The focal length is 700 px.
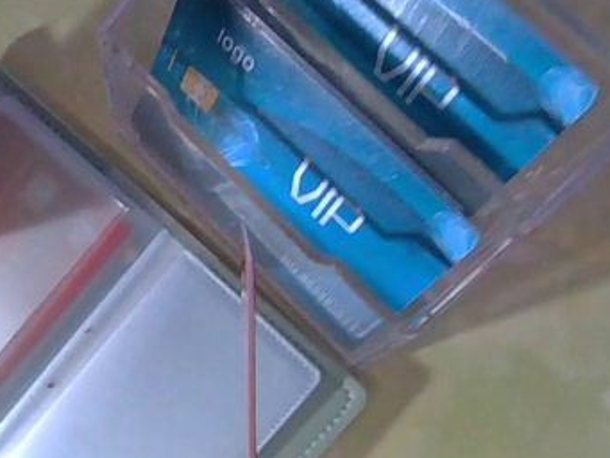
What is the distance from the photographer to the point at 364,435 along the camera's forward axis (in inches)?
7.72

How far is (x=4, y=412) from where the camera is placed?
0.20 m

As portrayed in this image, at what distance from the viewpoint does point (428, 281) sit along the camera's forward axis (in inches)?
6.51

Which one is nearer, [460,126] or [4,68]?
[460,126]

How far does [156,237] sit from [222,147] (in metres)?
0.04

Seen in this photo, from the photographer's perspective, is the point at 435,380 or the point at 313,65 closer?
the point at 313,65

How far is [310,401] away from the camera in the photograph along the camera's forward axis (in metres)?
0.19

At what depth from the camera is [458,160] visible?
0.14 metres

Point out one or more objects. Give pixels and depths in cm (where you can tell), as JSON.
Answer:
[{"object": "clear box", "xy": [371, 333]}, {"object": "card holder", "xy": [110, 417], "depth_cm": 19.4}]

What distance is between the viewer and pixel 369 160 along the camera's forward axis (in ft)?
0.52

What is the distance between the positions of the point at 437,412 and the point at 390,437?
0.01m

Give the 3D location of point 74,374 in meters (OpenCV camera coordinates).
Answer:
(-0.067, 0.042, 0.196)

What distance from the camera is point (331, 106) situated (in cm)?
16.0

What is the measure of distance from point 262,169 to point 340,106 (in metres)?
0.03

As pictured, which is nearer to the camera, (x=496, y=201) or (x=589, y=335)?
(x=496, y=201)

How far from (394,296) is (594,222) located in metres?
0.07

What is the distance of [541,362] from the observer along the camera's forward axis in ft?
0.64

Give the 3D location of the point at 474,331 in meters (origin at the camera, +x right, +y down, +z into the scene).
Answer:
(0.047, 0.029, 0.197)
